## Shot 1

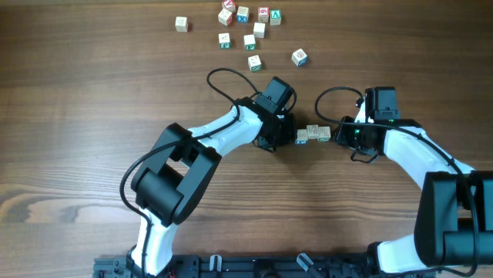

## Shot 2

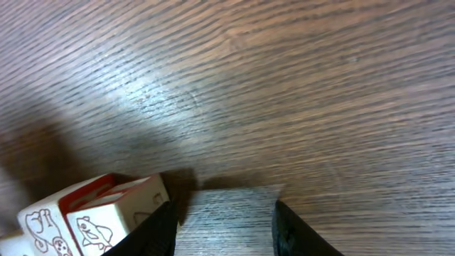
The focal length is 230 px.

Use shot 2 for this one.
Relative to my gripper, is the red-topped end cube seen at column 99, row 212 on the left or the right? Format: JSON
{"value": "left"}

